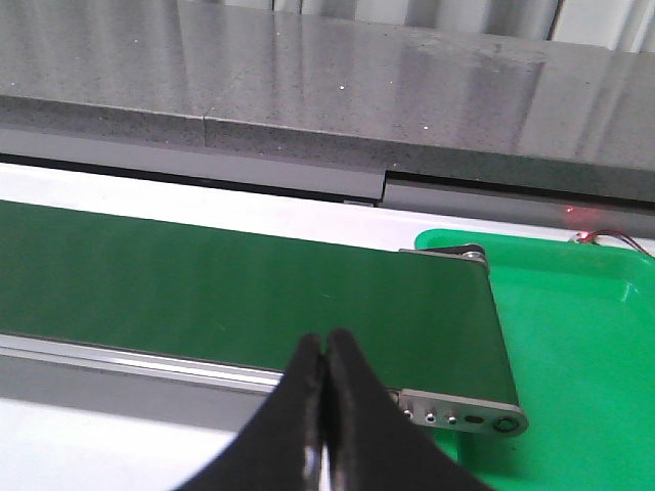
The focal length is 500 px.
Prompt: Seen from the camera, which is farther off, the point at (498, 422) or the point at (111, 79)?
A: the point at (111, 79) B: the point at (498, 422)
Response: A

Prompt: Which is closer: the point at (205, 242), the point at (505, 41)?
A: the point at (505, 41) B: the point at (205, 242)
Response: B

Prompt: is the point at (248, 142) behind the point at (604, 333) depth-wise
A: Yes B: No
Response: A

Prompt: What is the depth value of the point at (367, 133)?
A: 1033 millimetres B: 601 millimetres
Response: B

Prompt: Any idea how far the point at (604, 333) is from the point at (205, 242)?
A: 380 millimetres B: 1091 millimetres C: 541 millimetres D: 768 millimetres
Response: A

